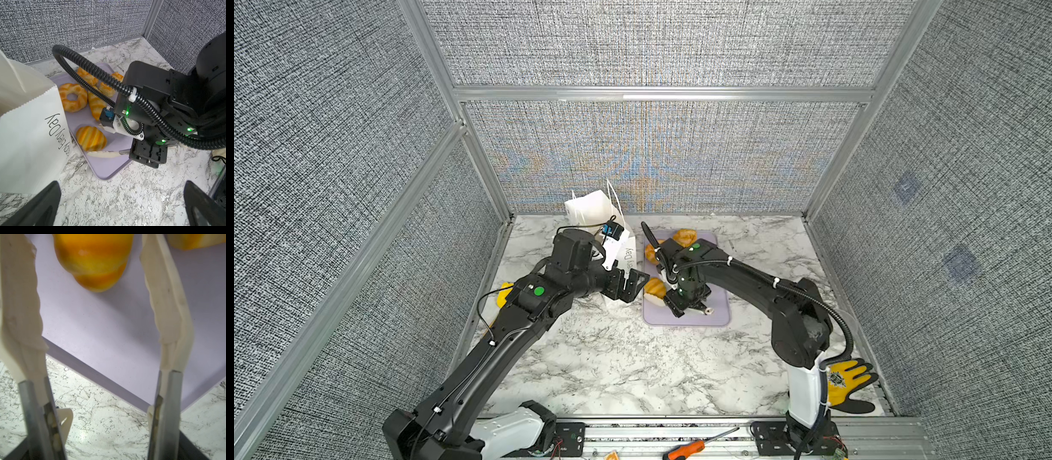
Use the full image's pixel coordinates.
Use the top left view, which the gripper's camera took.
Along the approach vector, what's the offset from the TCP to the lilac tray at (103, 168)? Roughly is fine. around 20 cm
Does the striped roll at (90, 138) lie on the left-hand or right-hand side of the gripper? left
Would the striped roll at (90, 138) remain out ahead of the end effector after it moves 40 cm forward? no
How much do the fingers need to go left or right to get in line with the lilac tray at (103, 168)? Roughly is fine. 5 cm to the left
